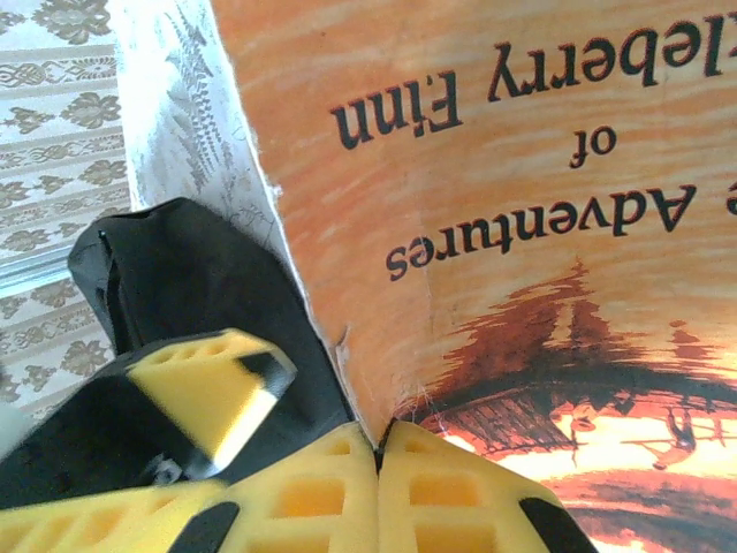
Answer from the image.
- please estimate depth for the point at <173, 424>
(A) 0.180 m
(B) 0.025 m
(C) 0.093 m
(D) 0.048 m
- A
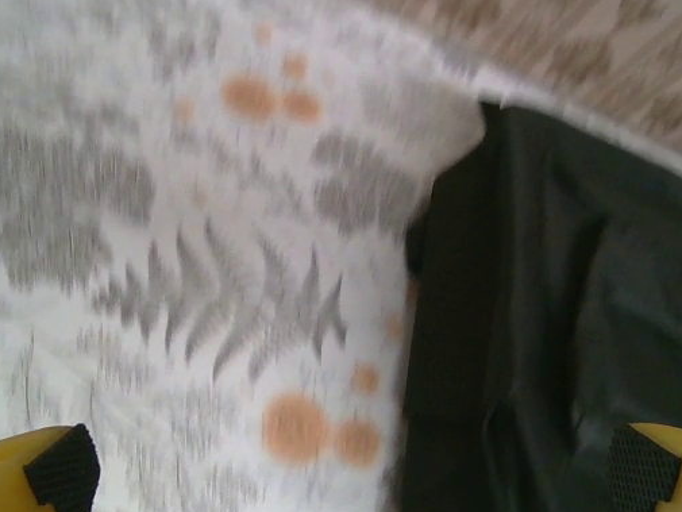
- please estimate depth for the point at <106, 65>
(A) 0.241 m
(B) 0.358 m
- B
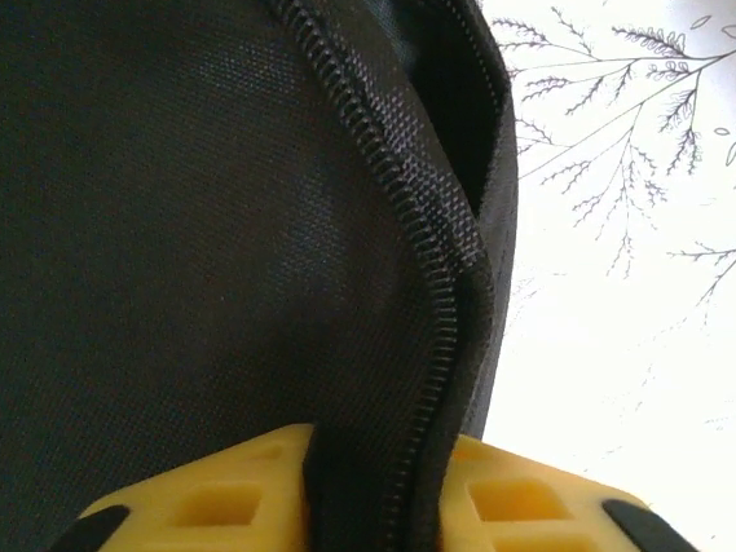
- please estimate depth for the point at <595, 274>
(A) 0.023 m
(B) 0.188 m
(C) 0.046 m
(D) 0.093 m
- B
